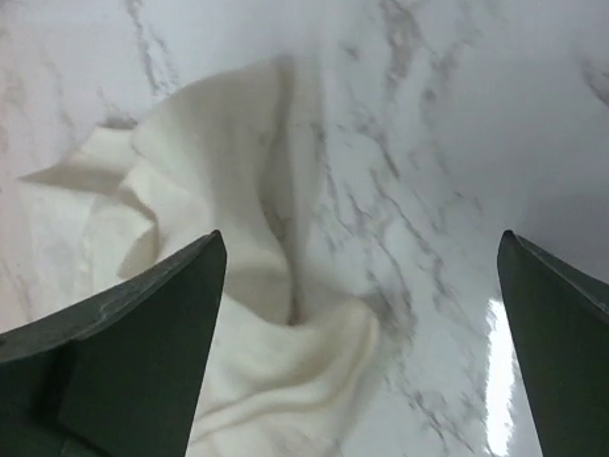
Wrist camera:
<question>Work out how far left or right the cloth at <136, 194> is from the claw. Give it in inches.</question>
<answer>4.3 left</answer>
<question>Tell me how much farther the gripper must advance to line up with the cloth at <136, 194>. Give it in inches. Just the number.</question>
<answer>2.9</answer>
